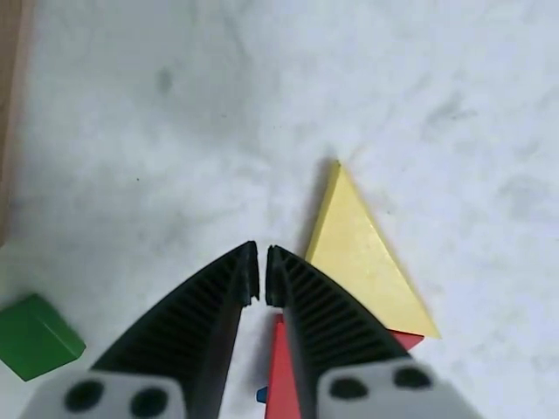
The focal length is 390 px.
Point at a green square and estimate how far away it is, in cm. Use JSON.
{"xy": [34, 335], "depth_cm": 17.5}
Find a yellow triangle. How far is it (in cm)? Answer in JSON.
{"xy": [363, 257], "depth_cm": 15.5}
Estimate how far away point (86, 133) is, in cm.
14.4
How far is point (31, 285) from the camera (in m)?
0.17
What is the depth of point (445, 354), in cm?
18.6
